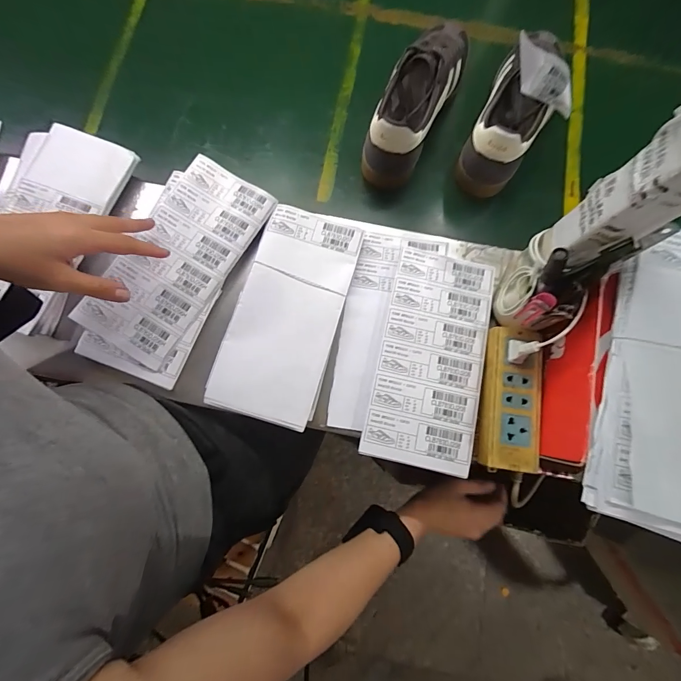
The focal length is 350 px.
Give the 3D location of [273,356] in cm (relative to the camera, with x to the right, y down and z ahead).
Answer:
(-7.7, 1.8, 40.0)

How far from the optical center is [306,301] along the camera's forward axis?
41.2cm

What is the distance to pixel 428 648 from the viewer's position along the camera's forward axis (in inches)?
35.33

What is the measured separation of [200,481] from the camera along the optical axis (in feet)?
1.143

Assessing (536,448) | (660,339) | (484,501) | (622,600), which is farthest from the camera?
(622,600)

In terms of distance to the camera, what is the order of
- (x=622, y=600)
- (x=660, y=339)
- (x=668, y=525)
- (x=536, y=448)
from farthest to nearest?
(x=622, y=600) → (x=536, y=448) → (x=660, y=339) → (x=668, y=525)

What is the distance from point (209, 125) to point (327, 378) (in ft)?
1.337

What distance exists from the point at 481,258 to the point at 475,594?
97.1 cm

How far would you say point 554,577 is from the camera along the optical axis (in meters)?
0.985

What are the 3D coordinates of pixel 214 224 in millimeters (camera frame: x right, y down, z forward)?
(-153, -141, 422)

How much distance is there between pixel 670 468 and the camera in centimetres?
28.5

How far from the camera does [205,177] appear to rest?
16.97 inches

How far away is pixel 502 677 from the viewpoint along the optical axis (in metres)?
0.948

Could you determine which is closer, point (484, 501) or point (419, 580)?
point (484, 501)

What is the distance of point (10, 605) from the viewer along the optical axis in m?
0.138

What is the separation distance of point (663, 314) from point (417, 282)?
0.226 metres

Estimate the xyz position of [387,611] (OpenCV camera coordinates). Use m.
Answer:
(0.128, 0.741, 0.954)

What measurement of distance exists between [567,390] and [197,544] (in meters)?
0.406

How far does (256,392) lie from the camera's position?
15.32 inches

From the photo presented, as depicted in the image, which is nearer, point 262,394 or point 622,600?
point 262,394

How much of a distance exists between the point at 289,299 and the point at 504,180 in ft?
1.063

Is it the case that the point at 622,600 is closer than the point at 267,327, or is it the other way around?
the point at 267,327

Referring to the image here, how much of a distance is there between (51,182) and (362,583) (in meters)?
0.597
